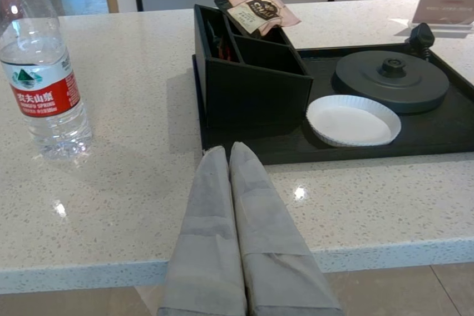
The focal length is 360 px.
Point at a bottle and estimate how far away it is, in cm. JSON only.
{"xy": [19, 12], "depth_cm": 30.6}
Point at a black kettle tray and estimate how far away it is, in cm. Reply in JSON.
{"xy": [469, 125], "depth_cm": 42.8}
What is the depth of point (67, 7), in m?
3.092
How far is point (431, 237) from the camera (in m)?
0.321
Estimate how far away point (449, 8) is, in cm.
61.8
